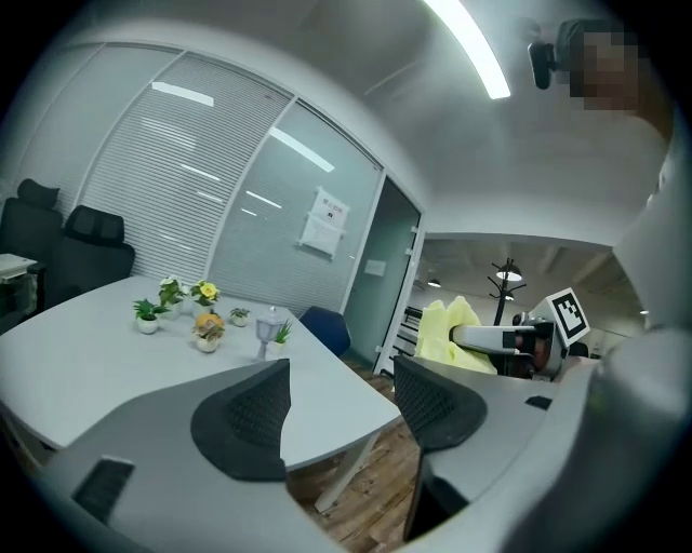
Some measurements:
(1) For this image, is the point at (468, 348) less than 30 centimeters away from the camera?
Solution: Yes
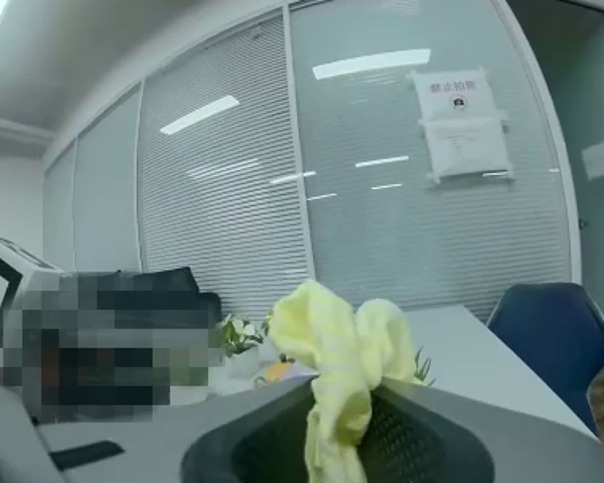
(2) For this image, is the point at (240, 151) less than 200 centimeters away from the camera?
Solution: Yes
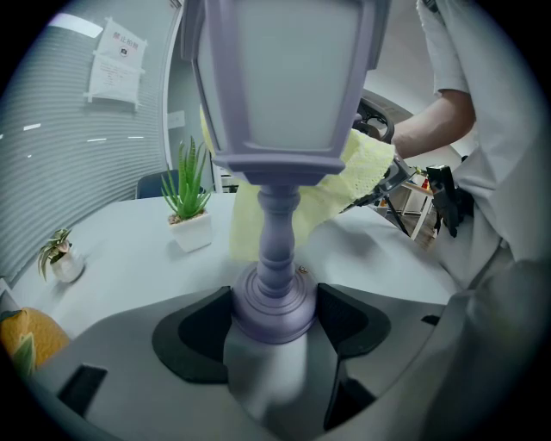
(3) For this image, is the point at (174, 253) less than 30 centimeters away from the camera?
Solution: Yes
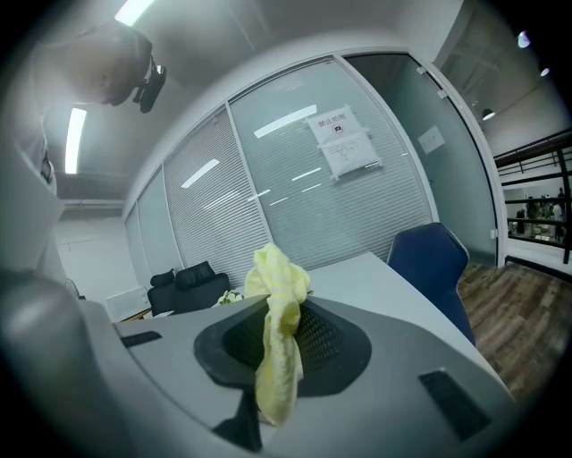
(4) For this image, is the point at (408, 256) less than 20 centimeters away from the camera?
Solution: No
